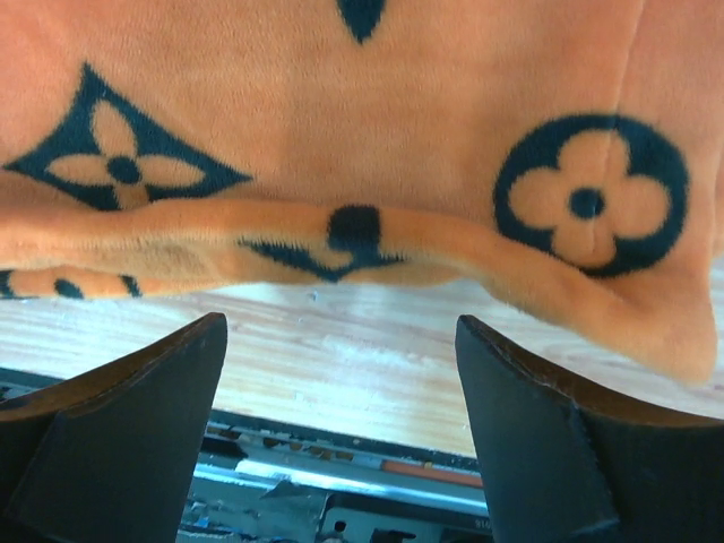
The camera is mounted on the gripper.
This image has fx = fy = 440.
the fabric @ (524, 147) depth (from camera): 13.1 cm
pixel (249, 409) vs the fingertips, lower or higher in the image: lower
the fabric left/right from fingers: 5.6 cm right
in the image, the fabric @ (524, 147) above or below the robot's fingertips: above
